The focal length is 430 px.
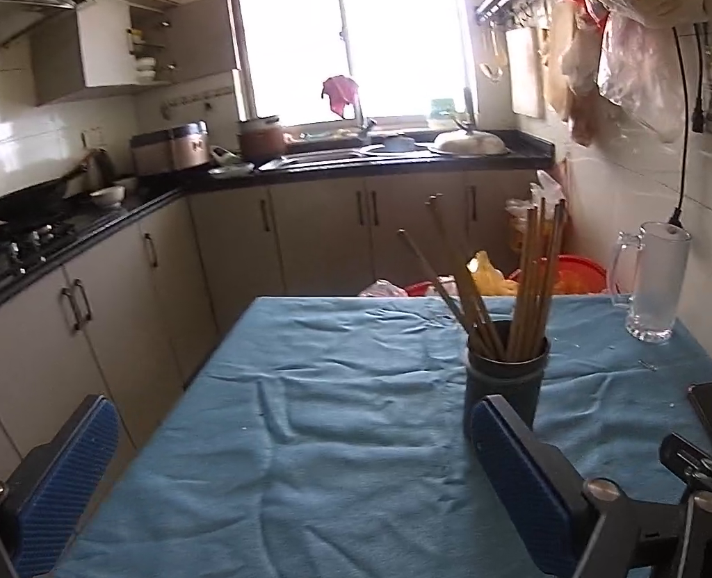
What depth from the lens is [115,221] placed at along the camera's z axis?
46.83 inches

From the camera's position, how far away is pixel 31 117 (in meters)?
1.285

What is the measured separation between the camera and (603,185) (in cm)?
102.7

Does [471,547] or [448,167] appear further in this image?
[448,167]

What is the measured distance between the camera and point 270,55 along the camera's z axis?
1965mm

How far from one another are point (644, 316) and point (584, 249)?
2.527 ft

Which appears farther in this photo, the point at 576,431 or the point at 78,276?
the point at 78,276

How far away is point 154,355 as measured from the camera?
1393mm

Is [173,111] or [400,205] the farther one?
[173,111]

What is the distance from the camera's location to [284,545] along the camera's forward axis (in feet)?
0.995

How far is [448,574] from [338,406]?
0.778 ft

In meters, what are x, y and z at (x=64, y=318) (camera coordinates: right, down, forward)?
(-0.777, 0.086, 0.955)

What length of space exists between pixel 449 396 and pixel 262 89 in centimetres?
205.2

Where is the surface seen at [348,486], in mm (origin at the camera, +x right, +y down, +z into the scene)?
(-3, 181, 362)

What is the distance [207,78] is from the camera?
193.2 centimetres

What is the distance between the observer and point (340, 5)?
5.912 ft

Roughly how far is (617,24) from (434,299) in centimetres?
62.7

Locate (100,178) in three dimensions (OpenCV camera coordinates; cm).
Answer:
(-112.1, -49.5, 160.7)

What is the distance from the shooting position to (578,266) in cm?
98.4

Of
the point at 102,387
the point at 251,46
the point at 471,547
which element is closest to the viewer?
the point at 471,547

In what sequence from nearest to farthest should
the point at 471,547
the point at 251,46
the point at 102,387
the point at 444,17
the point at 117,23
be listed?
the point at 471,547, the point at 102,387, the point at 117,23, the point at 444,17, the point at 251,46

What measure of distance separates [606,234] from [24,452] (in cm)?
162.9

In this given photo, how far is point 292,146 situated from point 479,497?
1.967m
